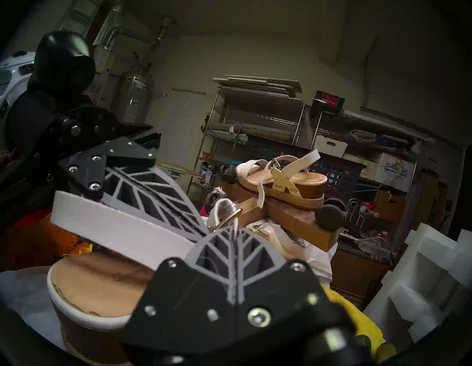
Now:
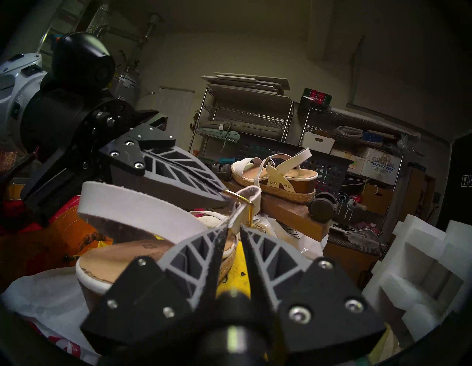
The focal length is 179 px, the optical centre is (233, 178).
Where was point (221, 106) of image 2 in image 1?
[232, 108]
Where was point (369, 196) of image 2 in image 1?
[382, 203]
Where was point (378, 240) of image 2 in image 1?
[390, 249]
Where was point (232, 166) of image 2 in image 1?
[236, 168]
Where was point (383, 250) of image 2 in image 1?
[394, 259]
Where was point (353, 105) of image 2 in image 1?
[366, 108]
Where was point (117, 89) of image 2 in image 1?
[130, 91]
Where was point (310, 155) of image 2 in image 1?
[318, 157]
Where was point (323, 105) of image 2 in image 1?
[336, 108]
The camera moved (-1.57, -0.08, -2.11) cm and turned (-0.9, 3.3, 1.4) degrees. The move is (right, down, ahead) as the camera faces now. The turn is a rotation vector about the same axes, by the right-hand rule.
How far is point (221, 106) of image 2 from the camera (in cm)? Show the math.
Same point in image 1: (232, 108)
Lens distortion: small
Without the rotation = (232, 108) rotated by (0.9, -3.3, -1.4) degrees = (220, 105)
Parallax in x = 220 - 221 = -1 px, too small to triangulate
Estimated depth ≈ 279.9 cm
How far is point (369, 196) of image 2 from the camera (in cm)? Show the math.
Same point in image 1: (382, 203)
Lens distortion: too large to triangulate
Estimated depth ≈ 178.8 cm
